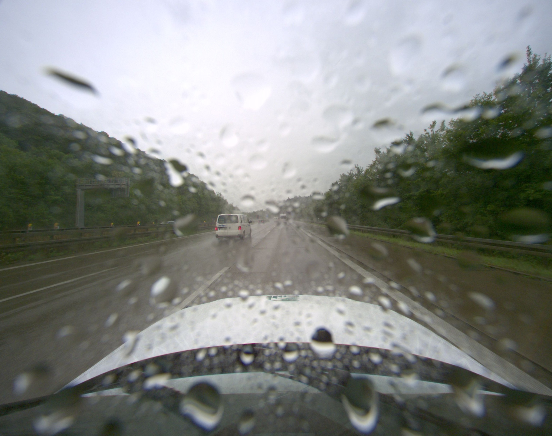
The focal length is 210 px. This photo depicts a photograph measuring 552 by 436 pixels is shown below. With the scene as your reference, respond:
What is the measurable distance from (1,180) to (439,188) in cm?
4960

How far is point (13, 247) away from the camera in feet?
26.6

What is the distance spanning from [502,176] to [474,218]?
85.1 inches

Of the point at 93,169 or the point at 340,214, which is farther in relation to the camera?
the point at 93,169

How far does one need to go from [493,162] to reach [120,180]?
45640 millimetres

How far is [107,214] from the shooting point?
42819mm

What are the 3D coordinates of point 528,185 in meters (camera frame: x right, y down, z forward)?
(11.38, -1.42, 9.45)

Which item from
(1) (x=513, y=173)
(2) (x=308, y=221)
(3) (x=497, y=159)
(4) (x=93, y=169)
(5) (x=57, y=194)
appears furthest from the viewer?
(4) (x=93, y=169)

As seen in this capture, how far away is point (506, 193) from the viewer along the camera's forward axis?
10206mm

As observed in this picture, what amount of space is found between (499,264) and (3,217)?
44.5 metres

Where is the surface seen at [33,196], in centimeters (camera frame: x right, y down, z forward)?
(-3745, -298, 3138)

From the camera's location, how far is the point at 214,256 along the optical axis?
12.7 meters

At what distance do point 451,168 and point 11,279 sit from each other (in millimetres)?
23499

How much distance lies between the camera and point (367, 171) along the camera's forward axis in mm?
26390

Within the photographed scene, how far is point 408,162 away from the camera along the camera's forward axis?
16.8 metres

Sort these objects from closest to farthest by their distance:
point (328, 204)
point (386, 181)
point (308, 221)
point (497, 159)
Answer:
1. point (497, 159)
2. point (386, 181)
3. point (328, 204)
4. point (308, 221)

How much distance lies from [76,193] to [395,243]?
49.9m

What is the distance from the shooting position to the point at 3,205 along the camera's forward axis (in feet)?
83.6

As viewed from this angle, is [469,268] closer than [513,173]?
Yes

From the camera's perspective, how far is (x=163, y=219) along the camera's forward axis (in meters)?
58.4

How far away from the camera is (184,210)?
250ft

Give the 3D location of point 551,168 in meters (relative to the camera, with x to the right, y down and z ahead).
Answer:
(11.11, -1.94, 8.46)

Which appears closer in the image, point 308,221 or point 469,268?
point 469,268
